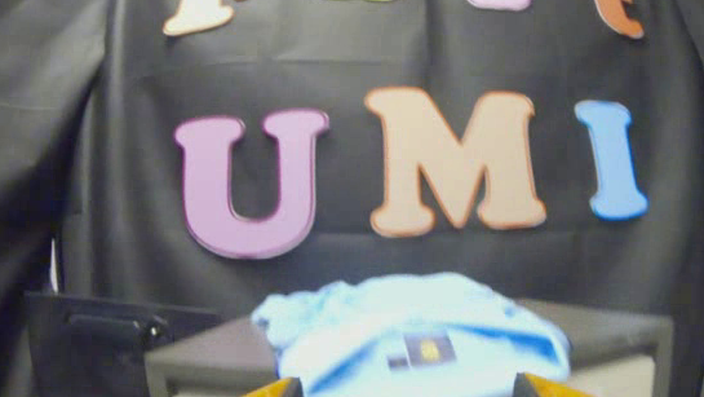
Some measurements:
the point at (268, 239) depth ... 755 mm
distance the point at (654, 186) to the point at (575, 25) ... 485 mm
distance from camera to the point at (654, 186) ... 768 mm
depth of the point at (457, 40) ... 819 mm
